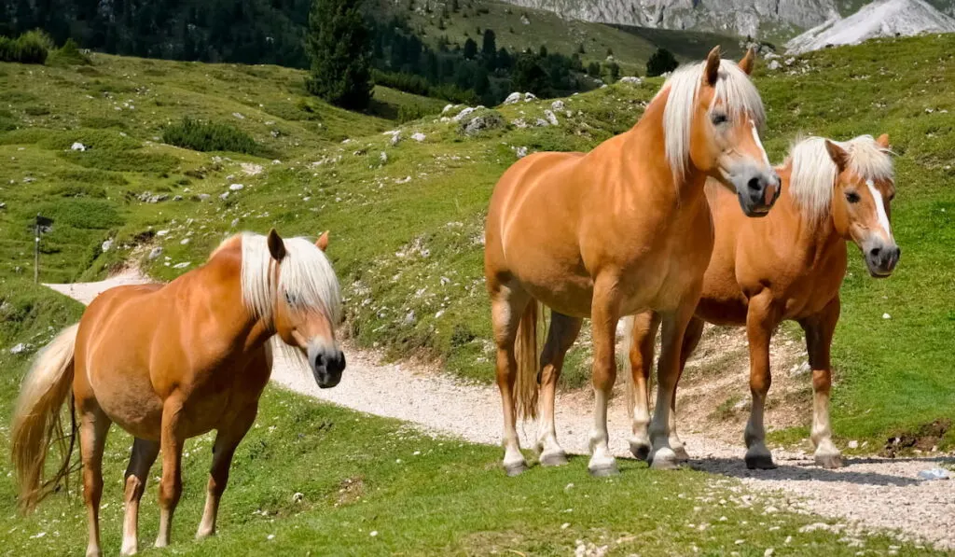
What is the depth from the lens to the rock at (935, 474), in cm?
938.3
